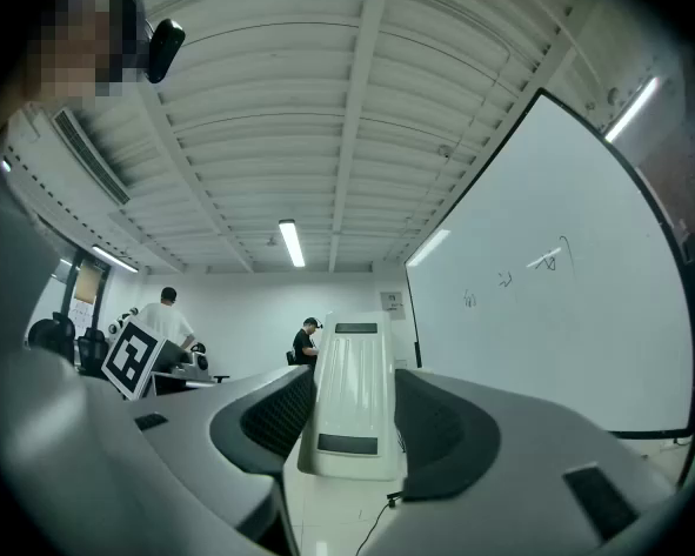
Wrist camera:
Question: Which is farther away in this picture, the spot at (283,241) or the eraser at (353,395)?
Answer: spot at (283,241)

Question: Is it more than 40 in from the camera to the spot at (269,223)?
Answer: Yes.

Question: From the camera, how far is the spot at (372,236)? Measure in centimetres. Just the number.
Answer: 294.8

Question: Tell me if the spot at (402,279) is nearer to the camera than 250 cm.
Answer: No.

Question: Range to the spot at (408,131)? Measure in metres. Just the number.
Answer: 1.329

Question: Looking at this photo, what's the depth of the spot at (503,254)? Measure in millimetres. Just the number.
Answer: 466

